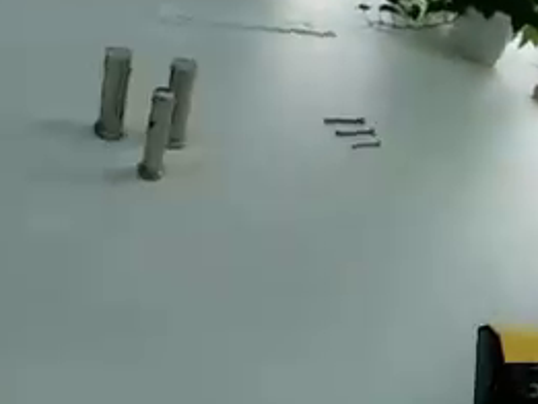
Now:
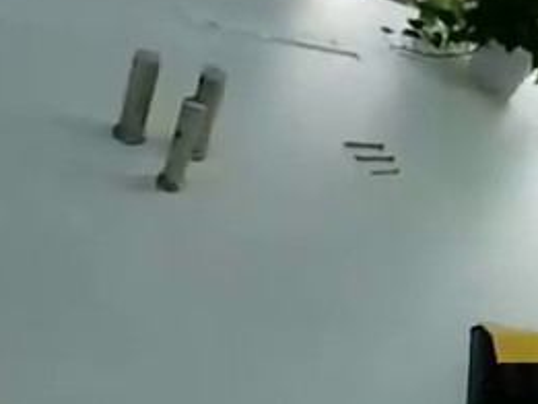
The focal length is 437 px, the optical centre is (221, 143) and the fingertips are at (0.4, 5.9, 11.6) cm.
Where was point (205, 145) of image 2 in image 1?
[182, 133]
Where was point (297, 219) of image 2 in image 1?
[277, 196]
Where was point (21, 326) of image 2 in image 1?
[13, 324]
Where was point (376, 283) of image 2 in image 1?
[360, 253]
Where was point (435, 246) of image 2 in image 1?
[421, 213]
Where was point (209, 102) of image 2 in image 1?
[180, 91]
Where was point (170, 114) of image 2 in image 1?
[144, 106]
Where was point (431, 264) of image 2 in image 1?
[417, 232]
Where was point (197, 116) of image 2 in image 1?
[167, 105]
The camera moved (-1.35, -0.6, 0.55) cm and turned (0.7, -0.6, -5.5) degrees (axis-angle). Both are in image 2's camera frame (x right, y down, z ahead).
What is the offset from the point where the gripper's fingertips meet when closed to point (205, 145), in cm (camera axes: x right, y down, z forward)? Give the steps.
In image 1: (182, 133)
Lens distortion: small
Without the rotation = (182, 133) rotated by (-0.7, 0.6, 5.5) degrees = (187, 135)
Disparity in x = 187 - 205 = -18 px
Pixels from centre = 187 - 221 = -34 px
Depth = (focal length × move right - pixels from centre × move ahead) / disparity = (437 × (-1.35) - (-34) × 0.55) / (-18) = (-589.95 - (-18.7)) / (-18) = -571.25 / (-18) = 31.7 cm
Right of the camera = (x - centre x) × depth / focal length = (205 - 221) × 31.7 / 437 = -1.2 cm
Down from the camera = (y - centre y) × depth / focal length = (145 - 143) × 31.7 / 437 = 0.1 cm
Offset = (right, down, depth) - fingertips = (-1.2, 0.1, 31.7) - (0.4, 5.9, 11.6) = (-1.6, -5.8, 20.1) cm
Would the fingertips close on that exact spot? no
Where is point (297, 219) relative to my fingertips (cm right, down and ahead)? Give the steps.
In image 1: (277, 196)
Lens distortion: too large to triangulate
Depth by eye ≈ 29.9 cm
Right of the camera ≈ 5.4 cm
Down from the camera ≈ 5.3 cm
Offset = (right, down, depth) - fingertips = (5.4, 5.3, 29.9) - (0.4, 5.9, 11.6) = (5.0, -0.6, 18.3) cm
Would the fingertips close on that exact spot? no
